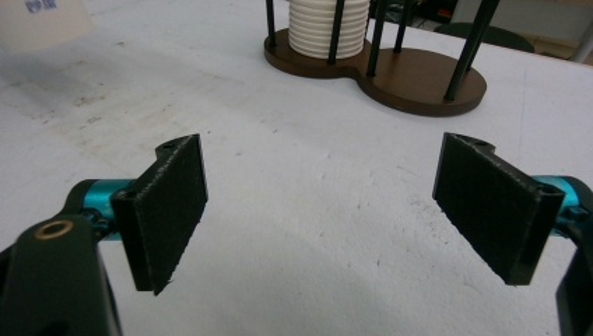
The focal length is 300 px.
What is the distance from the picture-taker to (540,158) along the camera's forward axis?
0.629 ft

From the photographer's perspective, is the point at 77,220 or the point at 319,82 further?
the point at 319,82

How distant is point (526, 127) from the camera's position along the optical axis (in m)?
0.219

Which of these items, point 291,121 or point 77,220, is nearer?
point 77,220

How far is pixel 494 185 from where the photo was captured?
3.17 inches

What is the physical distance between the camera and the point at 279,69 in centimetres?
27.5

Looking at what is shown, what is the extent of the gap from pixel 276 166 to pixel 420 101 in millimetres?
121

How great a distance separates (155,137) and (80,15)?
93 mm

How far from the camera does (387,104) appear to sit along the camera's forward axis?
232 mm

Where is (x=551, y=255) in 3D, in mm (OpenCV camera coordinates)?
(120, 40, 141)

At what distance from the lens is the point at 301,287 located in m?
0.127

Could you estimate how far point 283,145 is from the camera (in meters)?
0.196

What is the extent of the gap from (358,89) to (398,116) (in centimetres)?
4.5

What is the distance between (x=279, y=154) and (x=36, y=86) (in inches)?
8.41

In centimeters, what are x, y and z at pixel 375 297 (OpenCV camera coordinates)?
(3.3, 5.3, 12.4)

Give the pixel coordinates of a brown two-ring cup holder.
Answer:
(413, 74)

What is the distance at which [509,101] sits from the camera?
0.247 metres

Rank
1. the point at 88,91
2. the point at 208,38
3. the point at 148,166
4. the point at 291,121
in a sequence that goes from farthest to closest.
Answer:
1. the point at 208,38
2. the point at 88,91
3. the point at 291,121
4. the point at 148,166
